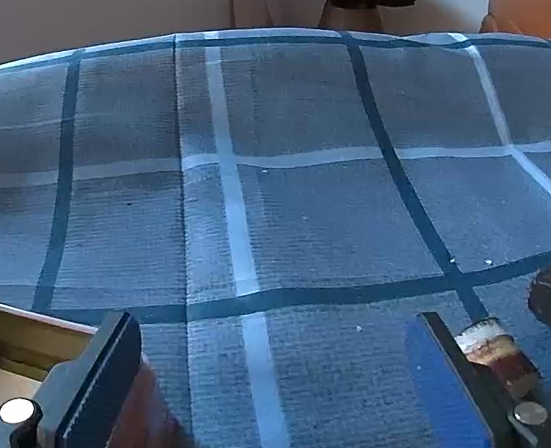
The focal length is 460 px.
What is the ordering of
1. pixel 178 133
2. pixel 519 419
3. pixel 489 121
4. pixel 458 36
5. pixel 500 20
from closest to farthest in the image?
pixel 519 419, pixel 178 133, pixel 489 121, pixel 458 36, pixel 500 20

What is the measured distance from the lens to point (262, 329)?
194mm

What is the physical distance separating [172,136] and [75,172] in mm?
67

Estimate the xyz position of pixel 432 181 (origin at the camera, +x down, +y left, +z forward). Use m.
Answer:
(-0.026, -0.098, 0.277)

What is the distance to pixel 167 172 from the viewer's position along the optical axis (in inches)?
10.74

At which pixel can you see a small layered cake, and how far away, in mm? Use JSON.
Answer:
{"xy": [495, 352], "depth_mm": 150}

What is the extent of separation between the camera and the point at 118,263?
22.8cm

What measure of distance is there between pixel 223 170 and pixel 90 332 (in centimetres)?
15.1

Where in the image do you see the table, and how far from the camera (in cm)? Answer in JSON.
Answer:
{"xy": [266, 159], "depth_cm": 27.9}

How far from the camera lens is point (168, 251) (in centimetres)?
23.5

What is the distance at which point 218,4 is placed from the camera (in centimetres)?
214.5

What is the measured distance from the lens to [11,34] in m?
1.07

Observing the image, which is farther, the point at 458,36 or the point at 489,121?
the point at 458,36

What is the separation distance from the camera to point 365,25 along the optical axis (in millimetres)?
1944

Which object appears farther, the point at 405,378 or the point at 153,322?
the point at 153,322

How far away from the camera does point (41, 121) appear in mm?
281

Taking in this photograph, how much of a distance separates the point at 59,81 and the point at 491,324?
30.7 cm

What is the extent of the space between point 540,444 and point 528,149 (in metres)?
0.30

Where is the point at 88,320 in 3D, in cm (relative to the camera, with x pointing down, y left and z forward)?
(4.6, 8.7, 20.1)
